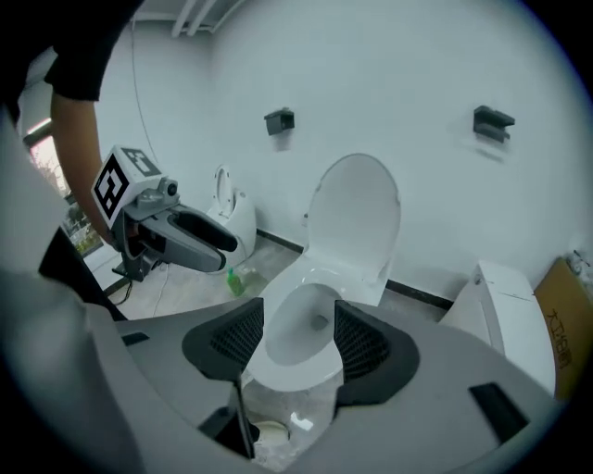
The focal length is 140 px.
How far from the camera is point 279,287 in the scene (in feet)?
1.622

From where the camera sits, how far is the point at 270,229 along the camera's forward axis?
140.6 centimetres

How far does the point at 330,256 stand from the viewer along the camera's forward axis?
0.585m

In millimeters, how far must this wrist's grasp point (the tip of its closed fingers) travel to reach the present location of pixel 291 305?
460

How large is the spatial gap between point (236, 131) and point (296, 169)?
74.7 centimetres

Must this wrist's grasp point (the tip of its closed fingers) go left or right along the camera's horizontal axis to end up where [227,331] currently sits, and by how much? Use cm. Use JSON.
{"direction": "left", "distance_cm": 3.1}

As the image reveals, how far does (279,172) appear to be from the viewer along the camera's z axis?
1.020 meters

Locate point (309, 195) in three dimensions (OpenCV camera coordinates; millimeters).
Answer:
(81, -266, 960)

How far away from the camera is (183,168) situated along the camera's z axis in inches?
65.71

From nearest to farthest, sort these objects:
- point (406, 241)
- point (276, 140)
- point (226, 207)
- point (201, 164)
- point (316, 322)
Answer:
point (316, 322), point (406, 241), point (276, 140), point (226, 207), point (201, 164)

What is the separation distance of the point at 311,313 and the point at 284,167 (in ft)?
3.107

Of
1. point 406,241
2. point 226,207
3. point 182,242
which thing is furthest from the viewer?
point 226,207

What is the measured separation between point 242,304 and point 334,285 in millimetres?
480

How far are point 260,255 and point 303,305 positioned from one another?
0.828m

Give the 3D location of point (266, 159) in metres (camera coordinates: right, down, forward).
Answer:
(-0.254, -0.589, 1.026)

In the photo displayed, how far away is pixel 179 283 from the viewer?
3.280ft

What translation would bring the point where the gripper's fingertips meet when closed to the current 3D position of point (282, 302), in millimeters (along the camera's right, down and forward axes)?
(-50, 189, 358)

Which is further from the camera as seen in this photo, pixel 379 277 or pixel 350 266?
pixel 350 266

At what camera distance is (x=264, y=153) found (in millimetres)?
1005

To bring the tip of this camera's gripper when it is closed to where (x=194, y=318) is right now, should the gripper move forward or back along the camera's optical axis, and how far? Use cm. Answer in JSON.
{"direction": "back", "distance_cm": 4.8}

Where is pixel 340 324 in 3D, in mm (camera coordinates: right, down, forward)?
(27, 58, 79)

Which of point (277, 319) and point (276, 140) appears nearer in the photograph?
point (277, 319)

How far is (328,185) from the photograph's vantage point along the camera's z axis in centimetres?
51.8

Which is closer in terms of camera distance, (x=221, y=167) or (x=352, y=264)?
(x=352, y=264)

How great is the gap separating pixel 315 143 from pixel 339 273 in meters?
0.736

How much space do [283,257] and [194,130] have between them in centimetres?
210.8

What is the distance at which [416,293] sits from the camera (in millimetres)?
749
